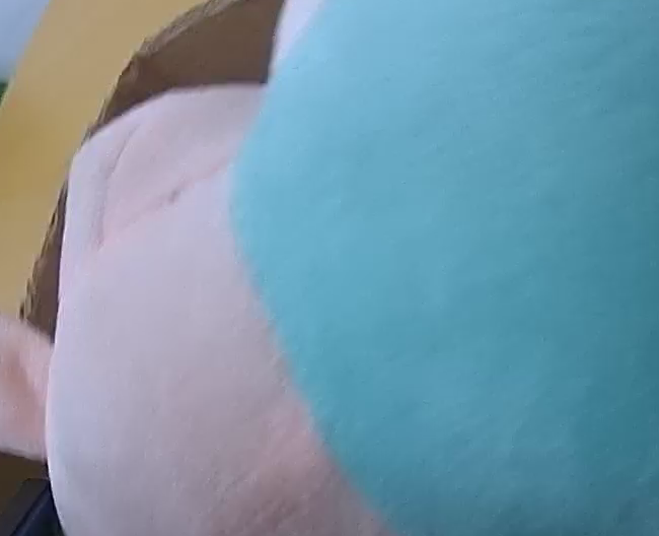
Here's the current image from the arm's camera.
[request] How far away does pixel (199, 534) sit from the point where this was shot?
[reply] 65mm.
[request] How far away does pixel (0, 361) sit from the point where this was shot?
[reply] 82mm.
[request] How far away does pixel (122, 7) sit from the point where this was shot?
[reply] 364mm.
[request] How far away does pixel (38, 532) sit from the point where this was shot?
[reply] 79mm.
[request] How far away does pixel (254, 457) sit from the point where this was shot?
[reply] 62mm.
